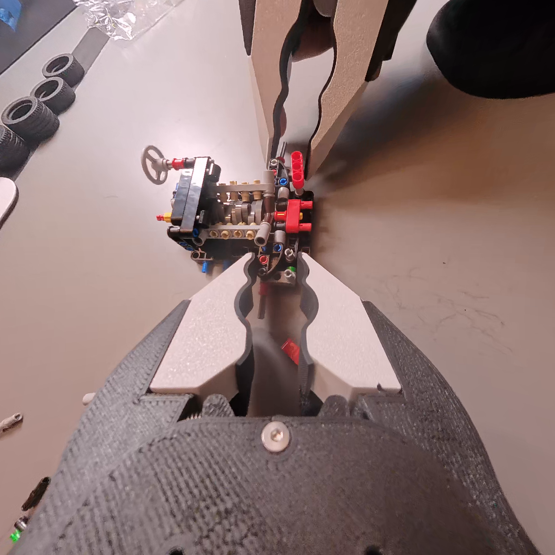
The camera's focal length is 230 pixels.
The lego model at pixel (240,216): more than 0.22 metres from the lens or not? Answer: no
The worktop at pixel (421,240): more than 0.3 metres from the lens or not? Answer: no
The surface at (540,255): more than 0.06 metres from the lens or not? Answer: yes
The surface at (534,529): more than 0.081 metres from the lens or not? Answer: yes
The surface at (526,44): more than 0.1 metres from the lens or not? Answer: yes
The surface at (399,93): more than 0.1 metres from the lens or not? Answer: yes
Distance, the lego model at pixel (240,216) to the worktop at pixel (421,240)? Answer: 0.124 metres
